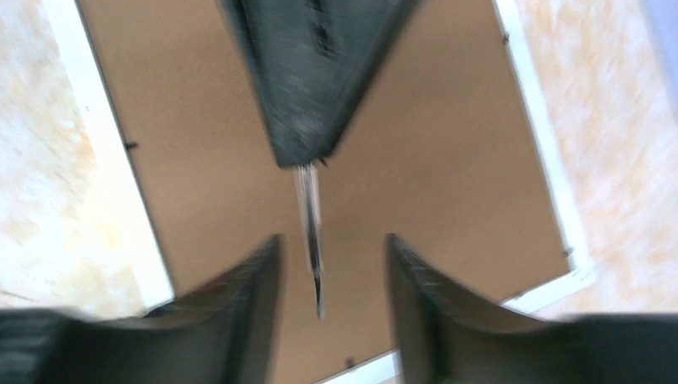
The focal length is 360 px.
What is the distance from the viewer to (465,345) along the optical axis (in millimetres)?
56

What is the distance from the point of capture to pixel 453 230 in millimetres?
312

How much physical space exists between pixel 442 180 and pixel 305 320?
0.162 m

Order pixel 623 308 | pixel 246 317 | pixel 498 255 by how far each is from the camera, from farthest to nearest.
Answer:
1. pixel 623 308
2. pixel 498 255
3. pixel 246 317

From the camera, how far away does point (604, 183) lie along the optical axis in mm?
348

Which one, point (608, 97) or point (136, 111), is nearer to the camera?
point (136, 111)

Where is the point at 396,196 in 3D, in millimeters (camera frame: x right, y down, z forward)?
(48, 4, 302)

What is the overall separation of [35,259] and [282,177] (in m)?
0.177

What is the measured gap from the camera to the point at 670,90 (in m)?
0.369

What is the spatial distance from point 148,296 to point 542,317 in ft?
1.100

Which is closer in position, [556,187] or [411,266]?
[411,266]

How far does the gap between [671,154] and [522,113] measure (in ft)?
0.600

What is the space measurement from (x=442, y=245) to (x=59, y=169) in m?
0.295

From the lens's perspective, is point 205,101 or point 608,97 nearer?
point 205,101

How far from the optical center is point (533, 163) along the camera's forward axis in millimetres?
331

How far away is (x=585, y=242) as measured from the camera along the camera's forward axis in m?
0.342

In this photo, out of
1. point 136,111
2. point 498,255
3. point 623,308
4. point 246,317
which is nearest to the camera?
point 246,317

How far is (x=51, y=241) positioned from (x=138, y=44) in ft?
0.495

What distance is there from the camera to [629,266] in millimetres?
351

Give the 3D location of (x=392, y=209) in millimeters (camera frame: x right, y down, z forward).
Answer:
(45, 14, 301)

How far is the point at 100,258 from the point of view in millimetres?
256

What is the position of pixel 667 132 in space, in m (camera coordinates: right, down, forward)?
(0.341, -0.061, 0.366)

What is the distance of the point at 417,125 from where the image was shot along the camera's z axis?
1.012 ft
